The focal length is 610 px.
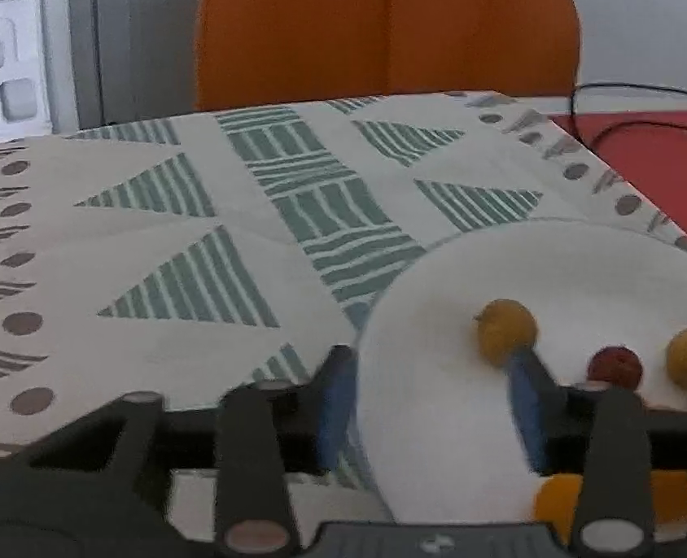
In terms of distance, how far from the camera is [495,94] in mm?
468

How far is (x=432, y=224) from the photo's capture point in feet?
1.054

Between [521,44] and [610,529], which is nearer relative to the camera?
[610,529]

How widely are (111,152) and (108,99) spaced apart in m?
1.299

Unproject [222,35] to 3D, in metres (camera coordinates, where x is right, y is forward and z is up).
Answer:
(-0.120, 0.532, 0.225)

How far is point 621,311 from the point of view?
0.846 ft

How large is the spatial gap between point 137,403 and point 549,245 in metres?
0.214

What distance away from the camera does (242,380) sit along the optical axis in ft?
0.765

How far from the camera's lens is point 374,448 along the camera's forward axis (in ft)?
0.579

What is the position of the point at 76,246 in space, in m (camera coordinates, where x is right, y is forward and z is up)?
(-0.135, 0.283, 0.013)

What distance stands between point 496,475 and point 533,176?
0.738 feet

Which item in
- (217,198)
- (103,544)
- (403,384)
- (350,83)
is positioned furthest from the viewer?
(350,83)

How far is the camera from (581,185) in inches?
14.07

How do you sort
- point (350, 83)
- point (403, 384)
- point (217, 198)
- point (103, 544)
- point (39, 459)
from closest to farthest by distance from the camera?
point (103, 544) < point (39, 459) < point (403, 384) < point (217, 198) < point (350, 83)

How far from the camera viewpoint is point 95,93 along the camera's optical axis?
57.82 inches

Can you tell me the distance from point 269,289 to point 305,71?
15.80 inches

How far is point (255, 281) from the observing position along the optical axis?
0.906 ft

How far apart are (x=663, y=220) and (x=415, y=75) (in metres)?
0.446

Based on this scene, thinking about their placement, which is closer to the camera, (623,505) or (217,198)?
(623,505)

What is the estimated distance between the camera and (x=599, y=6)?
923 millimetres

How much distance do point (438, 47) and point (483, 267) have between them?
20.30 inches

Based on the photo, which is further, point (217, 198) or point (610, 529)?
point (217, 198)

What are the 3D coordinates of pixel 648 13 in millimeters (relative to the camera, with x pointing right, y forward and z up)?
(489, 827, 430)
